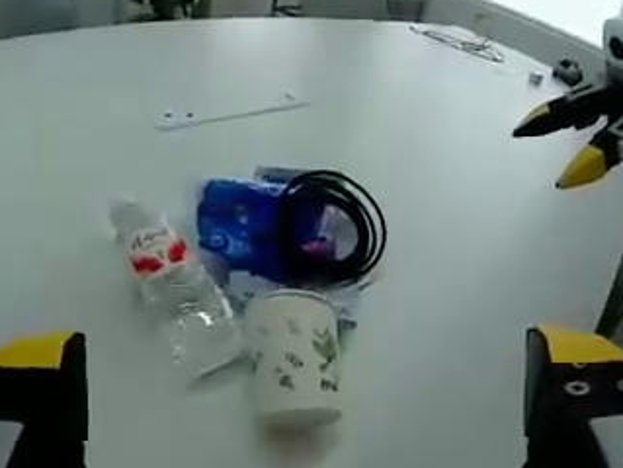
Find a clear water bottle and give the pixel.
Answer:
[165,273]

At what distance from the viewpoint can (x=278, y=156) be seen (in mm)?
534

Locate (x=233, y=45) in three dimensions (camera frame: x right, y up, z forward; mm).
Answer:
(-187, 441, 888)

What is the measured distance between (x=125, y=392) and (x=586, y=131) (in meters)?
1.18

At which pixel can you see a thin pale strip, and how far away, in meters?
(229,106), 0.623 meters

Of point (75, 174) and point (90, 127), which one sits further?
point (90, 127)

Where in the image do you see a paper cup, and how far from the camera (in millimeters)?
[297, 359], 247 millimeters

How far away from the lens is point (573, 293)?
420mm

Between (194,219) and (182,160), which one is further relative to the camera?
(182,160)

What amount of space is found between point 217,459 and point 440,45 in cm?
152.0

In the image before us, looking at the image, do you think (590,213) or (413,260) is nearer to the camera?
(413,260)

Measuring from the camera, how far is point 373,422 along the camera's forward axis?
0.917 ft

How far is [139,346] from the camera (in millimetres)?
289

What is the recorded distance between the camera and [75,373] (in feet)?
0.29

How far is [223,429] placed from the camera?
255mm

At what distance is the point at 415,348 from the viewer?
338mm

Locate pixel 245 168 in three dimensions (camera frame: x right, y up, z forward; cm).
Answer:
(-8.2, 8.0, 49.8)

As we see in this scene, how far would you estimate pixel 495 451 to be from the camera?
0.27 m

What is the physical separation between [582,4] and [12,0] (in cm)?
267.1

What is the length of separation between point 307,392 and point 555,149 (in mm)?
800
